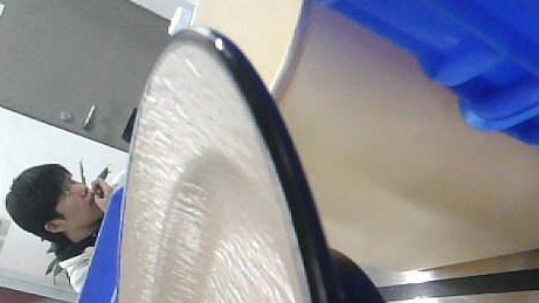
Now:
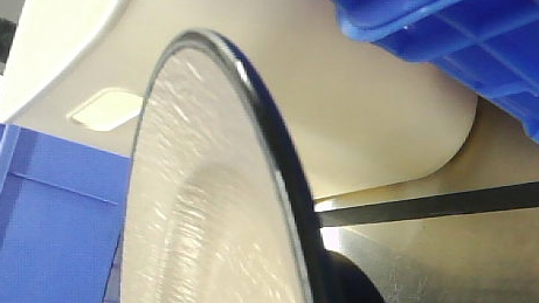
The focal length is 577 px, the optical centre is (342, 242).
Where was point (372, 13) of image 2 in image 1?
[498, 105]
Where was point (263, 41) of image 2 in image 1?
[387, 131]
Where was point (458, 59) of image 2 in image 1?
out of view
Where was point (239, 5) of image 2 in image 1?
[366, 101]
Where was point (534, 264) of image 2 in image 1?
out of view
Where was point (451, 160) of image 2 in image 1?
out of view
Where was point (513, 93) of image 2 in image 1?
out of view
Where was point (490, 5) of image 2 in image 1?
out of view
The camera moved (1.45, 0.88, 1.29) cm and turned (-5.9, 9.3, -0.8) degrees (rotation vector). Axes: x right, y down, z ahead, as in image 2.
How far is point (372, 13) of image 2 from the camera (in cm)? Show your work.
In image 1: (498, 105)
Lens distortion: small
With the camera's turn undone = (498, 105) rotated by (5.9, -9.3, 0.8) degrees = (406, 47)
Shift in x = 406 − 372 = 34 px
Pixels from centre = 406 − 342 = 64 px
Depth = (focal length × move right − pixels from centre × move ahead) / shift = (577 × 1.45 − 64 × 1.29) / 34 = (836.65 − 82.56) / 34 = 754.09 / 34 = 22.2 cm
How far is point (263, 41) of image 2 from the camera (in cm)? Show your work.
In image 1: (387, 131)
Lens distortion: small
With the camera's turn undone = (387, 131) rotated by (5.9, -9.3, 0.8) degrees = (295, 68)
Shift in x = 295 − 263 = 32 px
Pixels from centre = 295 − 342 = -47 px
Depth = (focal length × move right − pixels from centre × move ahead) / shift = (577 × 1.45 − (-47) × 1.29) / 32 = (836.65 − (-60.63)) / 32 = 897.28 / 32 = 28.0 cm
